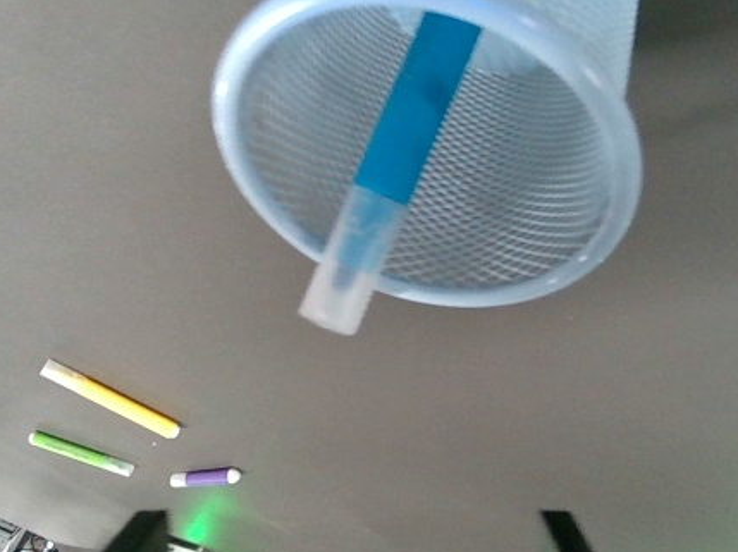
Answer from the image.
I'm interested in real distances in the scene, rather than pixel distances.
distance between point (408, 344) and point (515, 315):
7.6 centimeters
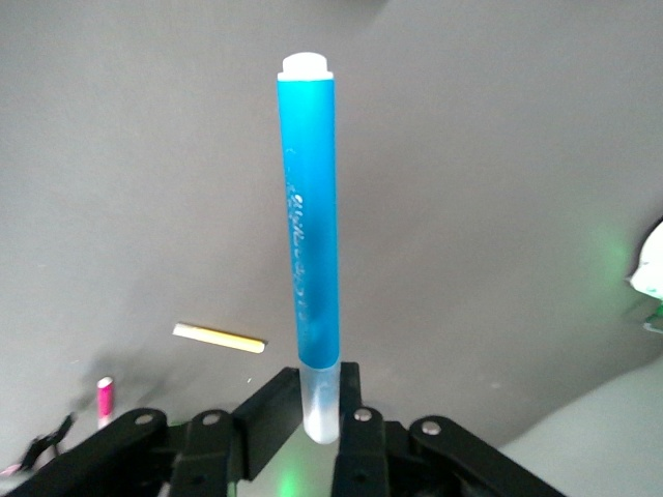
distance between point (260, 39) and point (242, 65):
3.0 centimeters
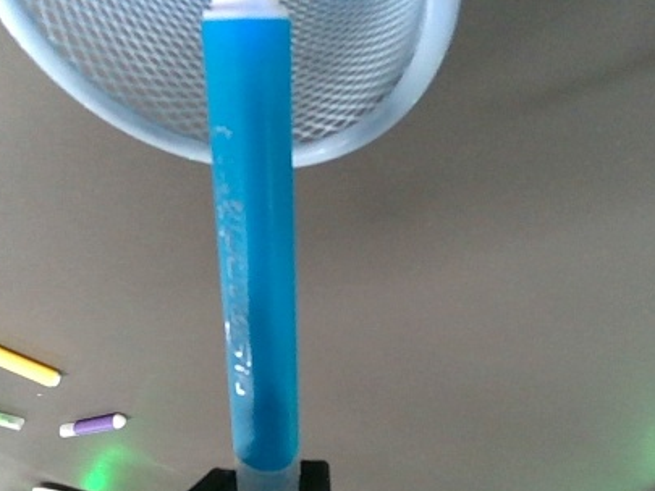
distance between point (306, 25) and point (240, 4):
7.3 centimeters
